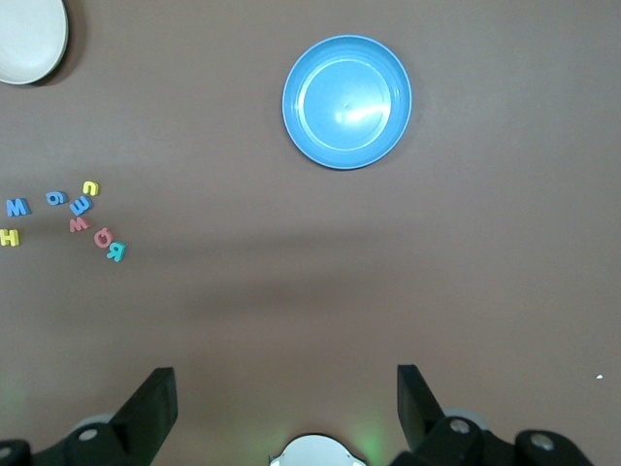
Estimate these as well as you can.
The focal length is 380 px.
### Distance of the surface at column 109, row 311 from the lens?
72.3 centimetres

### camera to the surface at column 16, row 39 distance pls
64.1 centimetres

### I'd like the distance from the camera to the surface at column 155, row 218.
67.5 centimetres

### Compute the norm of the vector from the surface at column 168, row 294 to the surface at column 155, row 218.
14.3 centimetres

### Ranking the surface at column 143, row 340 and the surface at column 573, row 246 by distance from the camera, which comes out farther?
the surface at column 143, row 340

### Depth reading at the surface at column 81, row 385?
76.3 centimetres

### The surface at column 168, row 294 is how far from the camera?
69.9 centimetres

